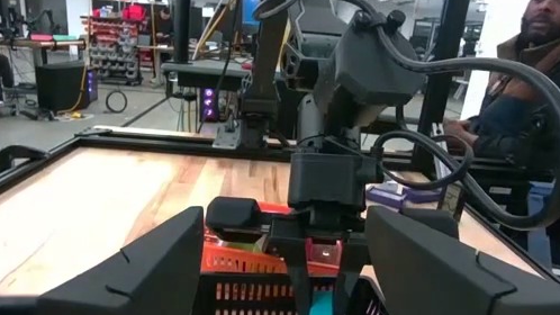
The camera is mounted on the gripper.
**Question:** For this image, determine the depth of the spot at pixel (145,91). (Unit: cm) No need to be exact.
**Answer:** 433

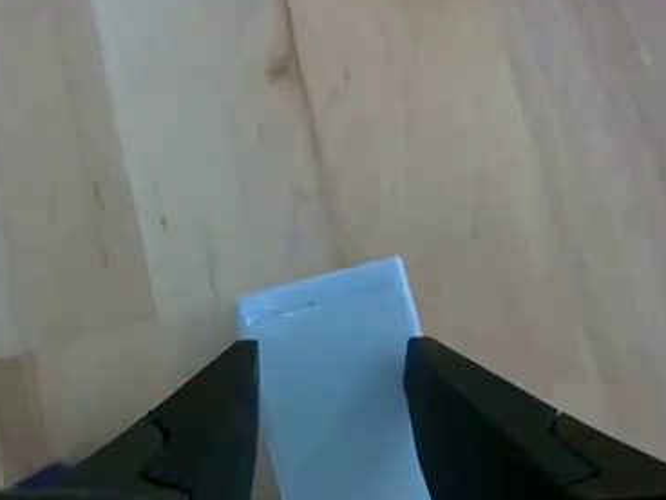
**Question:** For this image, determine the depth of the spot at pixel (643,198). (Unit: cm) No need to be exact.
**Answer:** 13

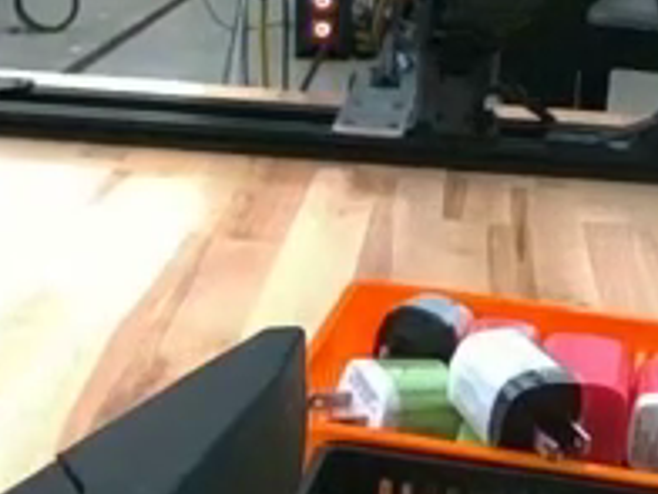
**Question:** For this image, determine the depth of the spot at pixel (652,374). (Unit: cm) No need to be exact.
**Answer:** 37

